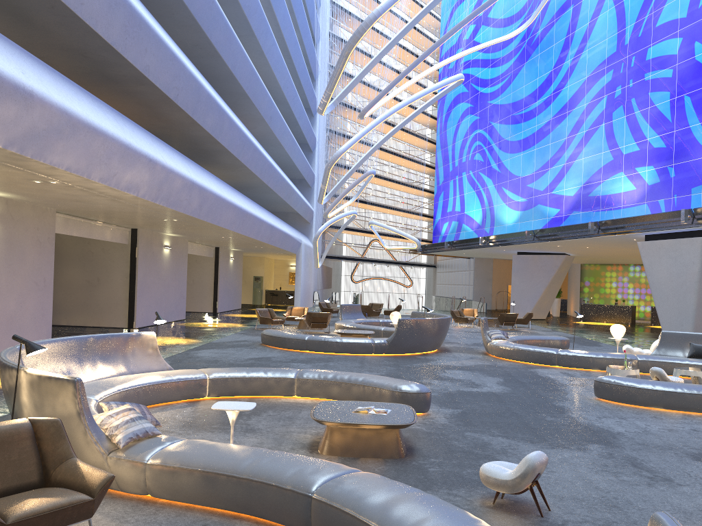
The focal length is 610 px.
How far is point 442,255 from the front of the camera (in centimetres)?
4788

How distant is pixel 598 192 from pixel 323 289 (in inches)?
1137

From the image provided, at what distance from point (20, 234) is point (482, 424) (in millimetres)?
11347

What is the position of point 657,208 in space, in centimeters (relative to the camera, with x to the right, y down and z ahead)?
(1204, -295, 2385)

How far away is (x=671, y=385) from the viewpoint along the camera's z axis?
9.64 m

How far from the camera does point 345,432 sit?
656 cm

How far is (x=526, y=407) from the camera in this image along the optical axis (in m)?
9.56

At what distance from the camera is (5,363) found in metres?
5.79

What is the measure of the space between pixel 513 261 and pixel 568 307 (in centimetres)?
1072

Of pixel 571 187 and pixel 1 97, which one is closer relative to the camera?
pixel 1 97

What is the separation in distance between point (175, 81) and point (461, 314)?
17966mm

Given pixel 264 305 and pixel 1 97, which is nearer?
pixel 1 97

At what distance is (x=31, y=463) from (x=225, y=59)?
16638 mm

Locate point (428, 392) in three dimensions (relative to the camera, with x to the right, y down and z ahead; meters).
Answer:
(1.10, 1.55, 8.65)

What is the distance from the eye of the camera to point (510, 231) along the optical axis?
114ft

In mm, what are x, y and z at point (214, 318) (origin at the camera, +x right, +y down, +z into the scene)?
(-6136, 1575, 27258)

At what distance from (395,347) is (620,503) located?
1036 centimetres

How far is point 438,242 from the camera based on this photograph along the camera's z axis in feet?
134

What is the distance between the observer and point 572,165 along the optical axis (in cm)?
2931

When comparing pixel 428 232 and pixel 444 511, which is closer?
pixel 444 511

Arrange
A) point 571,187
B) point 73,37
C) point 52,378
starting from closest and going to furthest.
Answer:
point 52,378
point 73,37
point 571,187

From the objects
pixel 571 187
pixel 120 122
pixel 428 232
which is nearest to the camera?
pixel 120 122

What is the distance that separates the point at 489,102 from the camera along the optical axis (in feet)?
124
